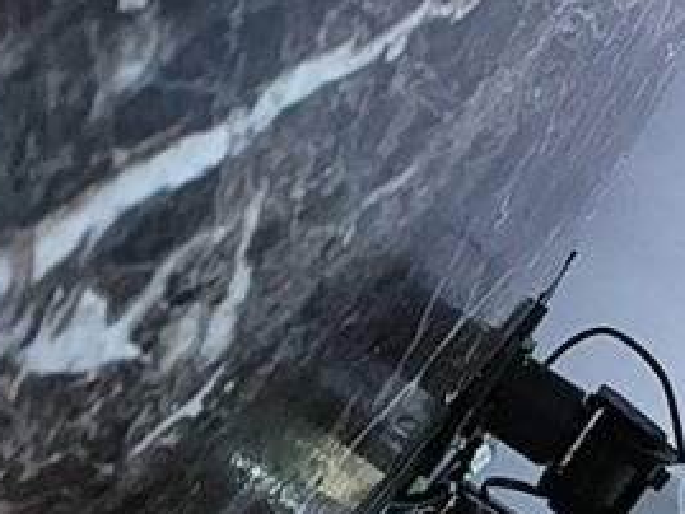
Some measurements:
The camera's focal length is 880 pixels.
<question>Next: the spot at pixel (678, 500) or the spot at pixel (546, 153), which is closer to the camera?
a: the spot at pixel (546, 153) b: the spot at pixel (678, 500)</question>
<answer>a</answer>
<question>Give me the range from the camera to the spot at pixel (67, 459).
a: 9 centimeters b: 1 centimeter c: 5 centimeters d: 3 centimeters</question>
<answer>a</answer>
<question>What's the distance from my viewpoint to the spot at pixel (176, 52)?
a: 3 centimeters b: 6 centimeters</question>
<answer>b</answer>
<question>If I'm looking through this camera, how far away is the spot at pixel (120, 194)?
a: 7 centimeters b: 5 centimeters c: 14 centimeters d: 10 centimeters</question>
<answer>a</answer>
